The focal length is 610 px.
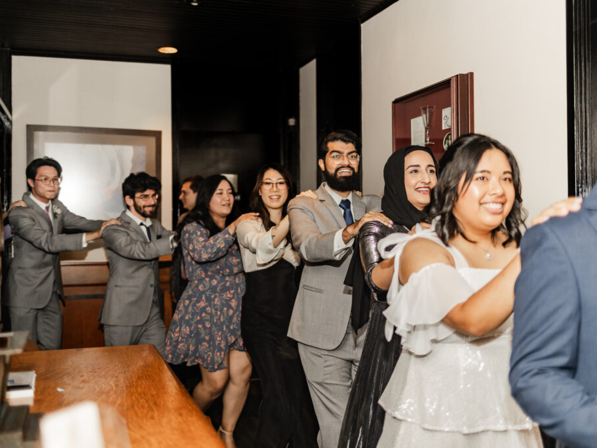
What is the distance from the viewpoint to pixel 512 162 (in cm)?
165

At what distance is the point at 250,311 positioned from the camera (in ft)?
11.5

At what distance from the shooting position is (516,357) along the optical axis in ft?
3.46

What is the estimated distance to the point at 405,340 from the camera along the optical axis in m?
1.67

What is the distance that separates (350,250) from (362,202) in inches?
15.4

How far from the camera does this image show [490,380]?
1.59 metres

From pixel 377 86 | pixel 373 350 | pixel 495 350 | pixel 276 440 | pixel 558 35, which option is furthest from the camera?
pixel 377 86

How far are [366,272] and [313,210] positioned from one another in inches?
37.8

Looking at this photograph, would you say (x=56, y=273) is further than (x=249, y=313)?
Yes

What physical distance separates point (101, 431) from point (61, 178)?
371 centimetres

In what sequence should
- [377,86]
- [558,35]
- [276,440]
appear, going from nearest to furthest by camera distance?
[558,35] → [276,440] → [377,86]

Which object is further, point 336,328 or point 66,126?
point 66,126

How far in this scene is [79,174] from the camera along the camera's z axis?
587 cm

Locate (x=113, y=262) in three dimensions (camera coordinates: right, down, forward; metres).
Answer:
(-1.33, 0.27, 4.36)

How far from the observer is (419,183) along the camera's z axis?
2.50 meters

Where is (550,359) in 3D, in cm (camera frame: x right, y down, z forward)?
(42, 23, 101)

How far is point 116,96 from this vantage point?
601cm

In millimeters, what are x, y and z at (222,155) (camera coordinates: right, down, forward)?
(-801, -726, 6404)

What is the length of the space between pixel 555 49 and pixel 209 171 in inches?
165

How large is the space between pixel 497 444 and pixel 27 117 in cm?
540

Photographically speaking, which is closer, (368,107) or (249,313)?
(249,313)

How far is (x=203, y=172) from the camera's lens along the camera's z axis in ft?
20.8

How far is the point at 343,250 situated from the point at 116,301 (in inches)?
87.2
